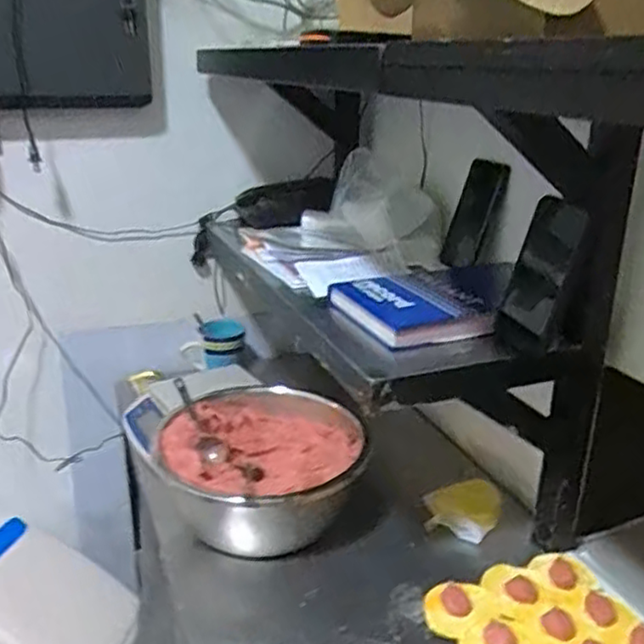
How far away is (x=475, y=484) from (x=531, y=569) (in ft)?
0.515

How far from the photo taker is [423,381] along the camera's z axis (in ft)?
2.350

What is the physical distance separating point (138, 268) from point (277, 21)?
0.518 metres

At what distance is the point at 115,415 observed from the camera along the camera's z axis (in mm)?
1293

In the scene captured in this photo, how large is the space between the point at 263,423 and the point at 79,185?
1.955 ft

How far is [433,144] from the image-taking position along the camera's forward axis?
1.050 m

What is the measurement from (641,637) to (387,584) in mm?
281

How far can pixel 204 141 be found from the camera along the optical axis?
1322 mm

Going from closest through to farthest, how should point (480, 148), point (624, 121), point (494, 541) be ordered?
point (624, 121) → point (494, 541) → point (480, 148)

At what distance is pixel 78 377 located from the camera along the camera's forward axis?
1.289 m

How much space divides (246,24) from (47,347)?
68.5cm

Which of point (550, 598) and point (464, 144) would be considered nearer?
point (550, 598)

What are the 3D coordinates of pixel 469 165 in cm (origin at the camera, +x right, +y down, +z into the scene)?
(22.4, -23.8, 103.4)

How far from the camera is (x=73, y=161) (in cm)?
120.0

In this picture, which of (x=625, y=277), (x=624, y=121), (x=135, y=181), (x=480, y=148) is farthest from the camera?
(x=135, y=181)

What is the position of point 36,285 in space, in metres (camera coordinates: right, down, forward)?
(-0.527, -0.068, 1.254)

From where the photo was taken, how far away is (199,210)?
4.805 ft

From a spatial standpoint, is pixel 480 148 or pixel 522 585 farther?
pixel 480 148

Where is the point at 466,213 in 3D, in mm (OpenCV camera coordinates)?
(219, -165, 1036)

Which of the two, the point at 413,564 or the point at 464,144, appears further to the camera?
the point at 464,144

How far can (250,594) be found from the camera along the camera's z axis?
0.852m

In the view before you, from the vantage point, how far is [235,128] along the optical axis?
132.1cm

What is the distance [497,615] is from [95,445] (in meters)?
0.750
